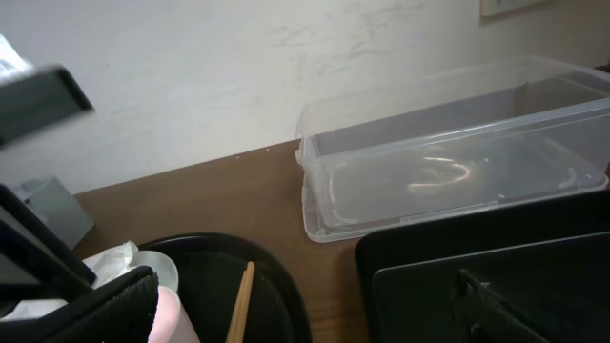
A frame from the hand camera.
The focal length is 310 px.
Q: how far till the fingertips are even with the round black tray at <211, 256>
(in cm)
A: 22.4 cm
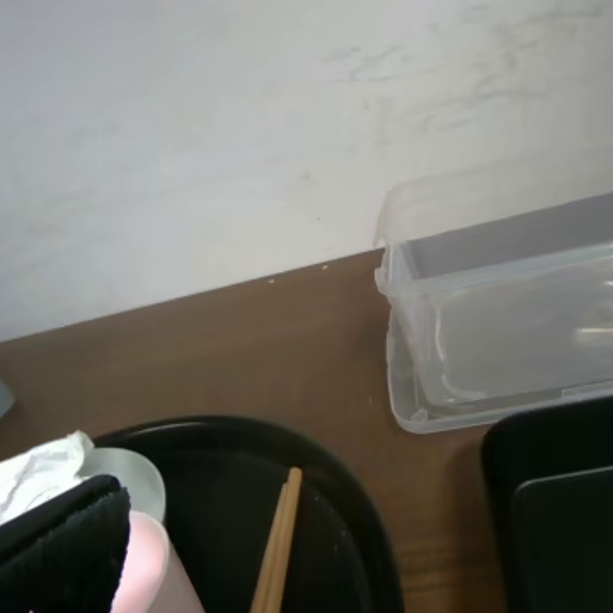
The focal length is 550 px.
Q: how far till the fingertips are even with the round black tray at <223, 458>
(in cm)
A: 22.5 cm
